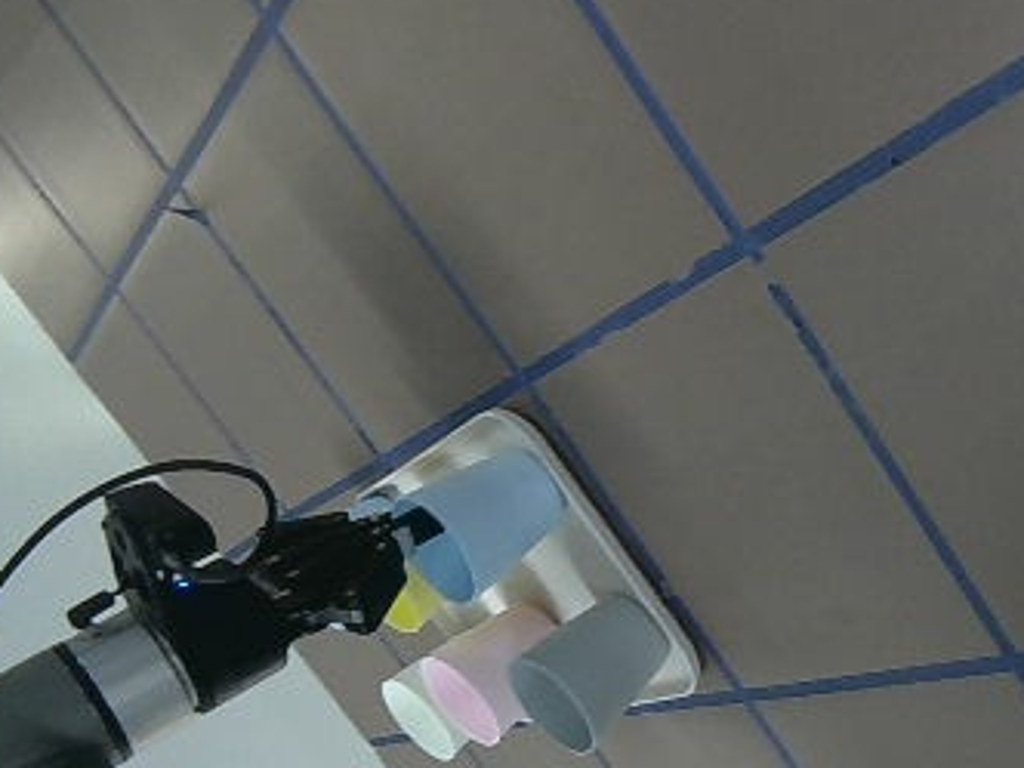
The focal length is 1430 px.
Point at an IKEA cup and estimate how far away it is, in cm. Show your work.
Pixel: (587, 670)
Edges: (535, 724), (647, 612)
Apparent span = sqrt((647 - 535)^2 + (724 - 612)^2) = 158 px
True span ≈ 10.5 cm
Distance = focal length * true span / apparent span = 1430 * 10.5 / 158 = 95.0 cm
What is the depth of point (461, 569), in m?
0.852
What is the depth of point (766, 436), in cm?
72.2
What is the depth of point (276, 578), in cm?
81.2
